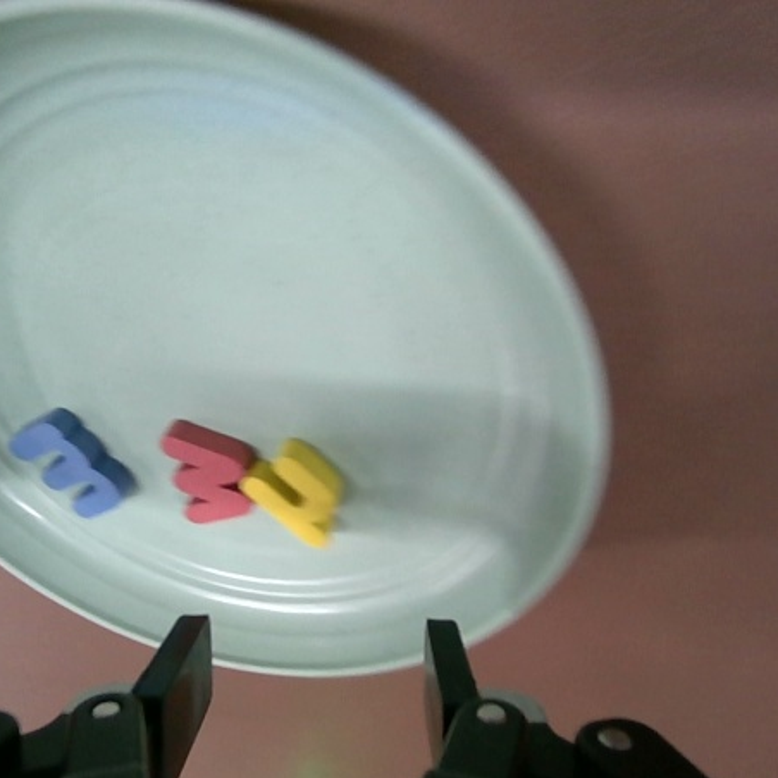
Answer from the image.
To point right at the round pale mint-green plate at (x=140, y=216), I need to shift 4.2 centimetres left and 11.1 centimetres up.
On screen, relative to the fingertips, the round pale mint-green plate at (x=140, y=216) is higher.
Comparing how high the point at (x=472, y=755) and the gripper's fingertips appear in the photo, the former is lower.
